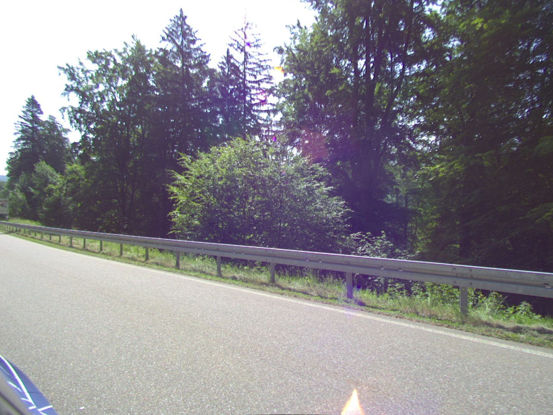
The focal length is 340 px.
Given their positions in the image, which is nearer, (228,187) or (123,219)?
(228,187)

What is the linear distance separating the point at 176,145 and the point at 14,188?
50.2 m

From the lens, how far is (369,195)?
2379cm

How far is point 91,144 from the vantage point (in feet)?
143

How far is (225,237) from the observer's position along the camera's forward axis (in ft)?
57.0

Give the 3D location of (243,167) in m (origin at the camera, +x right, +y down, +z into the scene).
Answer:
(-1.53, -1.81, 16.18)

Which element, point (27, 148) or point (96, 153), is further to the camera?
point (27, 148)

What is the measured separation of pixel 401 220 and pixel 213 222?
15.4 meters

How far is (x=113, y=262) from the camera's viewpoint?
11.6 metres

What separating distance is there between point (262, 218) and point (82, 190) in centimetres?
3989

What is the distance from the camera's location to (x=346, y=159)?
81.6ft

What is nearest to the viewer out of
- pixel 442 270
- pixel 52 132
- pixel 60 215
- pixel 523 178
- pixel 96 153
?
pixel 523 178

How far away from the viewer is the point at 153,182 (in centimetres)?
4217

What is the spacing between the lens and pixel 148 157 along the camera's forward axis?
42.2 m

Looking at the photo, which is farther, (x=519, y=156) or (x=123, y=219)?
(x=123, y=219)

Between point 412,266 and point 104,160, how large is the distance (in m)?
42.7

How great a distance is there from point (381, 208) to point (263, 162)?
13212 mm

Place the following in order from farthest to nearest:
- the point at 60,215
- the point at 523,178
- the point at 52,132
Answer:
the point at 52,132, the point at 60,215, the point at 523,178

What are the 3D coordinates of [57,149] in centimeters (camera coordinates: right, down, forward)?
(-4934, -1260, 7988)

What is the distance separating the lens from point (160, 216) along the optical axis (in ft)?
141

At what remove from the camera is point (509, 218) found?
12.5 m

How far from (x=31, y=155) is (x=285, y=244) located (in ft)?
284

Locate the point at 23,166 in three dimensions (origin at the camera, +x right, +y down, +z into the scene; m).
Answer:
(-54.56, -8.56, 76.85)
